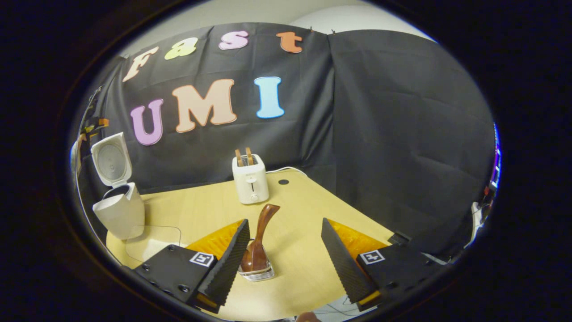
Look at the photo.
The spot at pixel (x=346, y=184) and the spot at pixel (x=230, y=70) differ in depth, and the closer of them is the spot at pixel (x=230, y=70).
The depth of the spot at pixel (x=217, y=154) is seventy-eight centimetres.
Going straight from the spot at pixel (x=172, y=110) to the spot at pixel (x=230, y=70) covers forty-three centimetres.
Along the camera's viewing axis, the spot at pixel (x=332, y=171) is one hundred three centimetres out.
